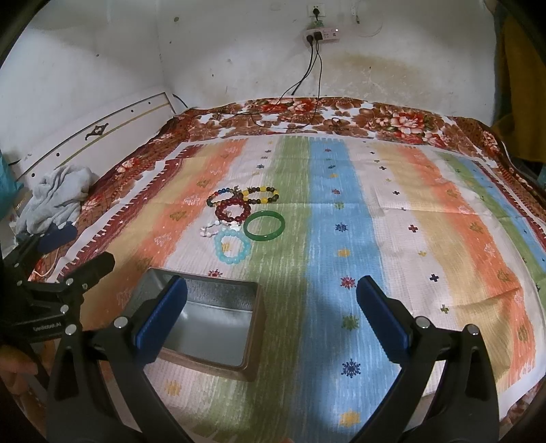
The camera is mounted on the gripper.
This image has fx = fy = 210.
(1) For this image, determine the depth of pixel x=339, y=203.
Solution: I'd say 0.404 m.
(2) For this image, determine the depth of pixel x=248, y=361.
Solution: I'd say 0.142 m.
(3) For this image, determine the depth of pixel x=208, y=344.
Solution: I'd say 0.209 m.
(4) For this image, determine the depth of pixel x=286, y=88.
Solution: I'd say 0.980 m.
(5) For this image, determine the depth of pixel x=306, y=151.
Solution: I'd say 0.614 m.
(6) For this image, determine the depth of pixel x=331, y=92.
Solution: I'd say 0.937 m.
